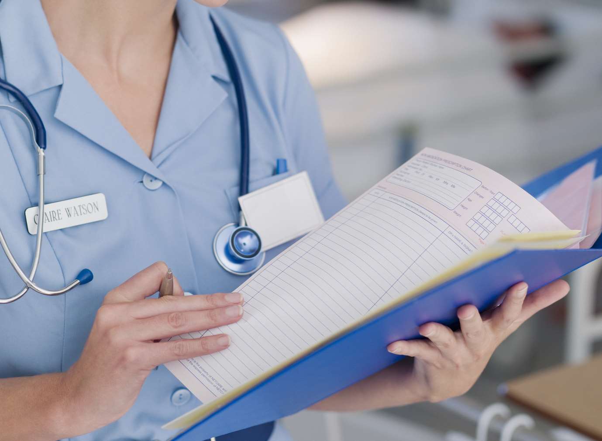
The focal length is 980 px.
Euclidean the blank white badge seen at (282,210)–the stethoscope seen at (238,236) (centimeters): 6
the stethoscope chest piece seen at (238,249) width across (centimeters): 5
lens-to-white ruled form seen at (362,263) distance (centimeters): 72
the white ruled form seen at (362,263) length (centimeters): 28
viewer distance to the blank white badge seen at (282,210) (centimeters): 87
